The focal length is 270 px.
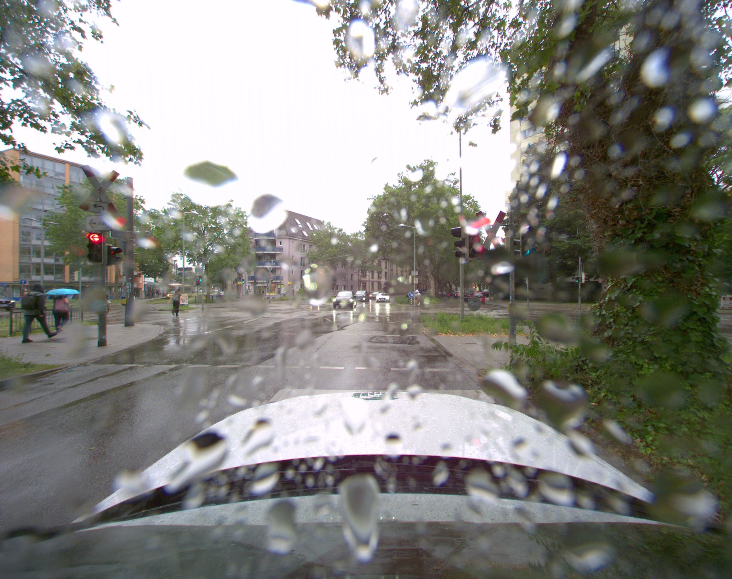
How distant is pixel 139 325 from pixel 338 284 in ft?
175

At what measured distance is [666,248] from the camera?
77.9 ft

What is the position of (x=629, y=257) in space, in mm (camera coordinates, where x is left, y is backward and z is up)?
(-22794, -24187, 2674)

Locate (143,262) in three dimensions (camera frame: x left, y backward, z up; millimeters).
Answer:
(6948, -8370, 772)

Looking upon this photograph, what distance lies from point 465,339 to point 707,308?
1054 inches

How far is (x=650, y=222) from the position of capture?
85.2 feet

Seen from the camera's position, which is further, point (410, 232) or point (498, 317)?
point (410, 232)

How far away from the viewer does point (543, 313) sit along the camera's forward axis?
651 centimetres

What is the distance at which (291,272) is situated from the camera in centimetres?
5418

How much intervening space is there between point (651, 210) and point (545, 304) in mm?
26399

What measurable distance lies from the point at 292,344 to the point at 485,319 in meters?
7.98

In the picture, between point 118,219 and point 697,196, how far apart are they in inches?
1678

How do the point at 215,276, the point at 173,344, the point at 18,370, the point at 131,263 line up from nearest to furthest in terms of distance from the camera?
the point at 18,370
the point at 131,263
the point at 173,344
the point at 215,276

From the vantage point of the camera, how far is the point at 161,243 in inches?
1235

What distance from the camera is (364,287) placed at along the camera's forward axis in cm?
7666

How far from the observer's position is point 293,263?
5461cm

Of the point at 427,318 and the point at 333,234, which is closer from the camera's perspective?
the point at 427,318

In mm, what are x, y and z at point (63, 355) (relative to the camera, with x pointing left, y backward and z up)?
(7456, -6643, -1608)

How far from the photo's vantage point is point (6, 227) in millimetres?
42790

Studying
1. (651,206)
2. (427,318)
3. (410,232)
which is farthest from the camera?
(410,232)

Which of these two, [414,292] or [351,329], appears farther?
[414,292]

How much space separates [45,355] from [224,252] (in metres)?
34.5

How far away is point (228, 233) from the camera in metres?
37.2
